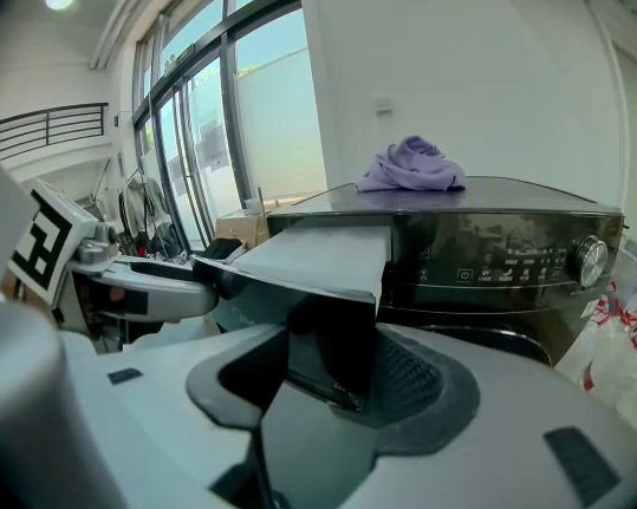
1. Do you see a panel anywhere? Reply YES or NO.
YES
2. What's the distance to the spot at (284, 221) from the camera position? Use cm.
27.7 centimetres
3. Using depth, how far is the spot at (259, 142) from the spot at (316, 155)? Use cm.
56.9 centimetres
